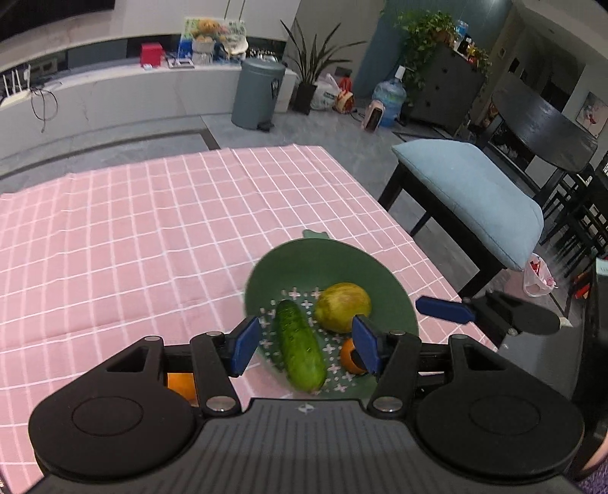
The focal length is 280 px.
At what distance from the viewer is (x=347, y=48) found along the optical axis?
176.0cm

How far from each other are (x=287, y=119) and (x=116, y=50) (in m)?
1.20

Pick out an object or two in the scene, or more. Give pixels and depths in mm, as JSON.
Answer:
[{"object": "green strainer bowl", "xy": [334, 262], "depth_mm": 354}, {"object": "blue-cushioned chair", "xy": [467, 198], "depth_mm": 541}, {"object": "cucumber", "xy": [300, 352], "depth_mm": 240}, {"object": "yellow-green fruit", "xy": [344, 306], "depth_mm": 295}]

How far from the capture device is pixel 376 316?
1.096ft

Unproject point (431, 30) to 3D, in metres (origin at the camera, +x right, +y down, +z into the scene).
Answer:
(1.061, -1.858, 1.640)

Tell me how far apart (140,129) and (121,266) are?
4.256 feet

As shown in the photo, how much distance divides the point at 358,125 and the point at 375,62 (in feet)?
2.19

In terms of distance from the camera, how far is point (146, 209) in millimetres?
362

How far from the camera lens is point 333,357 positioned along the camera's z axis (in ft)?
0.95

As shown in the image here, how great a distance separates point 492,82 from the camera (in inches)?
104.29

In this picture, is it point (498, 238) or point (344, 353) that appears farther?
point (498, 238)

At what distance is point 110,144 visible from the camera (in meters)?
1.07

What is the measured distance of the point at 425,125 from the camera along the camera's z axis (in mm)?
2604

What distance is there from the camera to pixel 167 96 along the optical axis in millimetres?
1224

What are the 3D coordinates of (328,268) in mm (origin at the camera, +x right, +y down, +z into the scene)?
(29, 20, 355)

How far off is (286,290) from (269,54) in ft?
5.90

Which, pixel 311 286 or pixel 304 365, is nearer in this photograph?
pixel 304 365

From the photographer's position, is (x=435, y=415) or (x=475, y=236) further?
(x=475, y=236)
